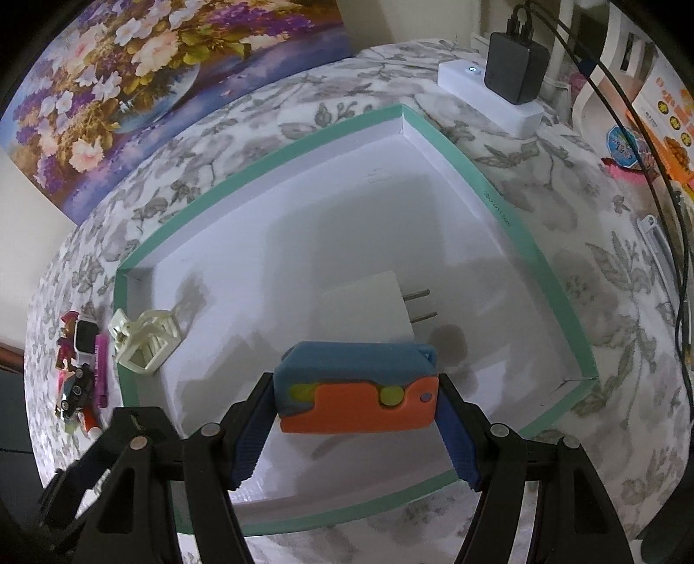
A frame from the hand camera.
Pick the farther one: the point at (512, 246) or the point at (513, 131).
A. the point at (513, 131)
B. the point at (512, 246)
A.
What is the depth value of the point at (575, 264)?
A. 139 mm
B. 29 mm
C. 82 mm
D. 49 mm
A.
Is the point at (393, 242) out past 94 mm from the camera?
A. No
B. Yes
B.
